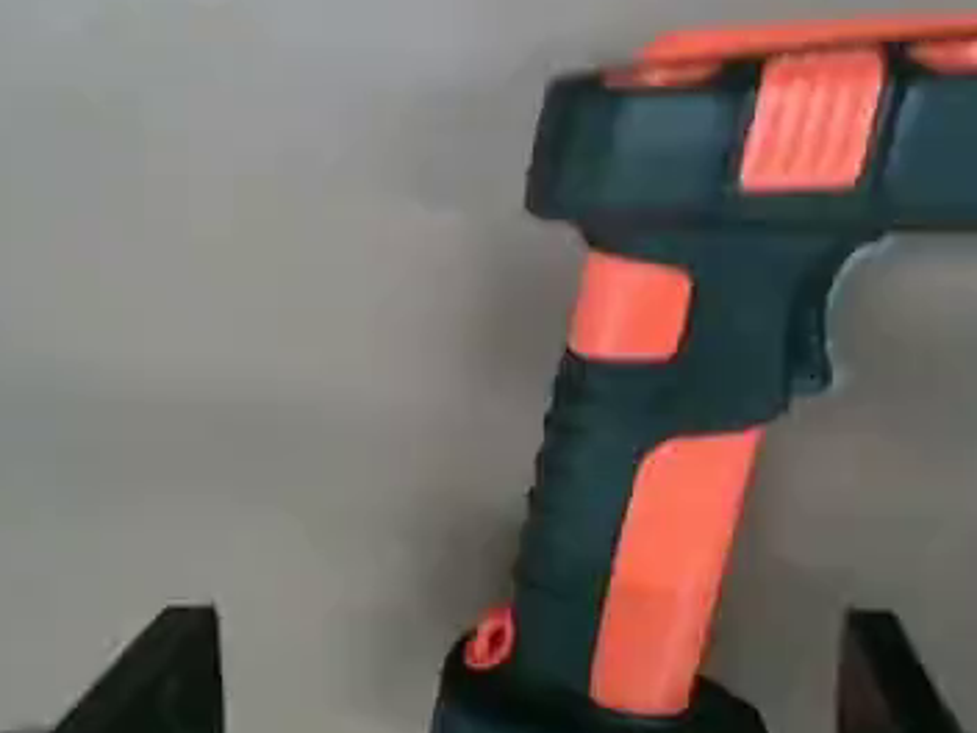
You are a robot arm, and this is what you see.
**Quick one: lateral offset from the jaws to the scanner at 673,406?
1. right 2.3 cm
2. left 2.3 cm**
1.

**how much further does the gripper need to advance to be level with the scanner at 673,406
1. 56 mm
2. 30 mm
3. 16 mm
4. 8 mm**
1.

